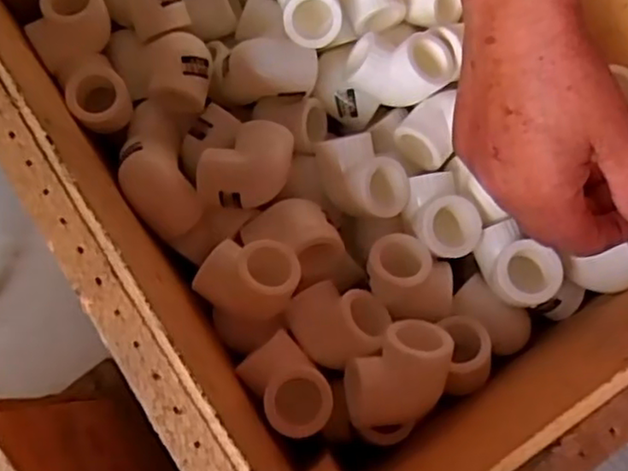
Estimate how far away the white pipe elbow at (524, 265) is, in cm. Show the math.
Endpoints: (481, 240), (556, 297)
Real size ≈ 5.3 cm
Size in pixels = √((556 − 481)² + (297 − 240)²) = 94 px
Focal length ≈ 660 px
Depth = focal length × real size / size in pixels = 660 × 5.3 / 94 = 37.2 cm
